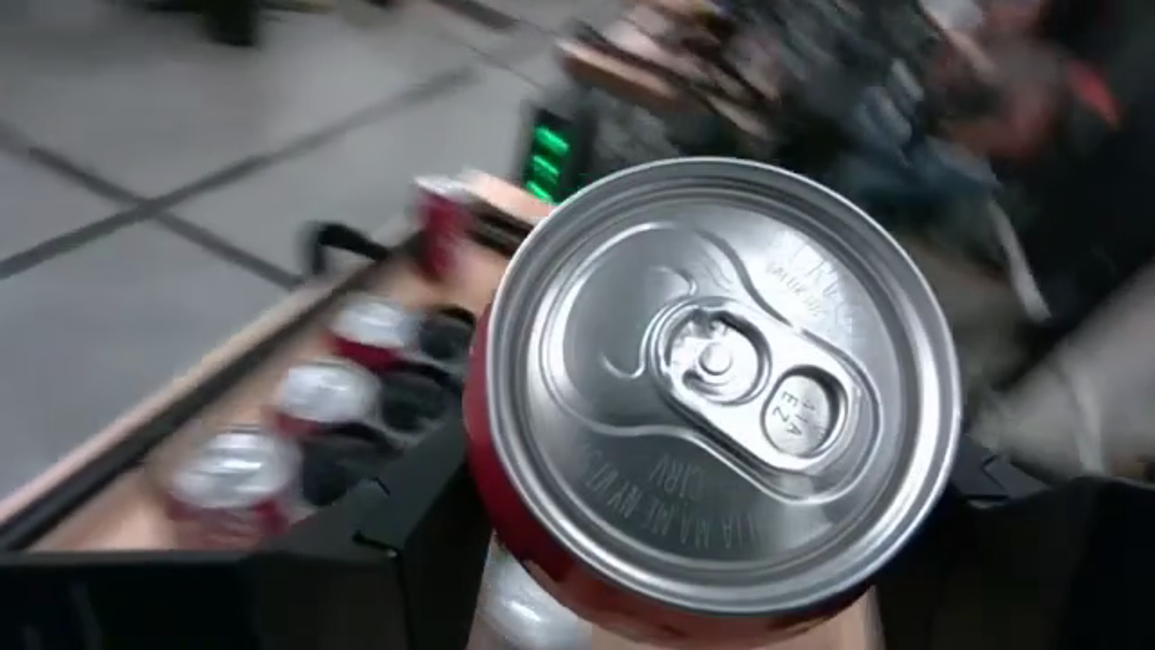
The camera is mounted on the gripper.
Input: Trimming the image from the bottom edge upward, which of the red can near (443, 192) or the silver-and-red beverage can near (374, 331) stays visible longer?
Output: the red can
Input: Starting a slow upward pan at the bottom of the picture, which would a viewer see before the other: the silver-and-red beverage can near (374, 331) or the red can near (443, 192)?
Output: the silver-and-red beverage can
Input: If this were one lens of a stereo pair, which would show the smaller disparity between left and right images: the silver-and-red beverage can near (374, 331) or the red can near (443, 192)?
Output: the red can
